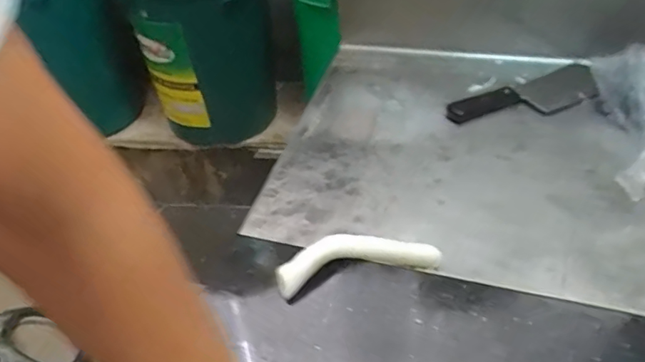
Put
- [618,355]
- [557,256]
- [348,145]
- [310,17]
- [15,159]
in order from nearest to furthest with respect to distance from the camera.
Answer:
[15,159], [618,355], [557,256], [348,145], [310,17]

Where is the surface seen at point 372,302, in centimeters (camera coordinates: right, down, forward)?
(4.9, 12.1, 53.1)

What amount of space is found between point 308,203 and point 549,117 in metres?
0.406

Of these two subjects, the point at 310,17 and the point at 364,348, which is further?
the point at 310,17

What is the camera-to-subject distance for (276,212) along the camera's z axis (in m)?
0.672

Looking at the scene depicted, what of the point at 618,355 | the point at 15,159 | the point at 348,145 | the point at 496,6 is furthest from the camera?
the point at 496,6

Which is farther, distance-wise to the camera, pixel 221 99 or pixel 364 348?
pixel 221 99

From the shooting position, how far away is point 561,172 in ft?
2.308

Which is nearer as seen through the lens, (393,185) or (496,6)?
(393,185)

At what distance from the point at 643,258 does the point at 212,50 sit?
4.227 feet

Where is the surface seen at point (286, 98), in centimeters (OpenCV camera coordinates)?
(-13.1, -30.1, 194.9)

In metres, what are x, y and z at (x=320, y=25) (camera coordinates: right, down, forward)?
(-0.004, -0.393, 1.346)

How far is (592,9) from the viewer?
3.069 ft

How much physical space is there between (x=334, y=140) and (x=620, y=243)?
384mm

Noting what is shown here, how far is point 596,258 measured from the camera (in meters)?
0.590

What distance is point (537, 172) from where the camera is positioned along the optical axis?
2.296 ft

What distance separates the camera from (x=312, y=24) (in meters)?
1.363

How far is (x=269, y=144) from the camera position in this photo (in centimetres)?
164.1

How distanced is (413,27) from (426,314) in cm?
60.9

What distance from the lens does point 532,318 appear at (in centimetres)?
50.9

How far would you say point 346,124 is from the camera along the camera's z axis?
2.597 feet

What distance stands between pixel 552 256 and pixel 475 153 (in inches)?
7.59

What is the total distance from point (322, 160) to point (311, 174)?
0.109ft
